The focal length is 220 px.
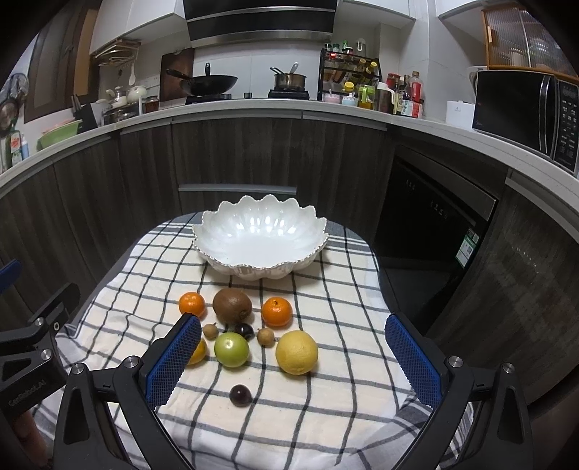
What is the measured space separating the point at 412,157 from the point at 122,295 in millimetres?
915

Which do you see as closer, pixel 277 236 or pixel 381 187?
pixel 277 236

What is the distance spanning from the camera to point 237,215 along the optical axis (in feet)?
1.79

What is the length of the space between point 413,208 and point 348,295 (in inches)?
18.17

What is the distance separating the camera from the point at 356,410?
0.22 m

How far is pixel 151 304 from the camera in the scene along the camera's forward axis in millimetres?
338

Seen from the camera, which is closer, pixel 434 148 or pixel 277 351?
pixel 277 351

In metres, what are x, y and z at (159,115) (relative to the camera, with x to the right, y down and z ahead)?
(-0.604, -0.604, 0.740)

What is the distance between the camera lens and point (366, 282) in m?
0.43

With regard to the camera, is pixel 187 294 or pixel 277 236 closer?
pixel 187 294

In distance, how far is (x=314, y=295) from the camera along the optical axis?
0.40 meters

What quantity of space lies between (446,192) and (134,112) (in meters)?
1.78

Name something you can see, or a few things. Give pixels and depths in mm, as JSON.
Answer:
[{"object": "green round fruit", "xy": [232, 349], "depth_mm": 253}, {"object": "checked cloth", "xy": [326, 416], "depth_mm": 217}, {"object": "dark plum-like fruit", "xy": [241, 395], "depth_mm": 218}, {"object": "white scalloped bowl", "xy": [261, 217], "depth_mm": 565}]

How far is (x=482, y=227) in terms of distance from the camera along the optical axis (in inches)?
13.26

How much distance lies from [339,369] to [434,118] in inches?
41.94

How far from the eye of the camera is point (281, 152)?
2.881 feet

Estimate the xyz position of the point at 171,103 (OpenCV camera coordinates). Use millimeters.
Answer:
(-852, -1014, 1146)

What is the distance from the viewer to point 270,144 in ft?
2.82
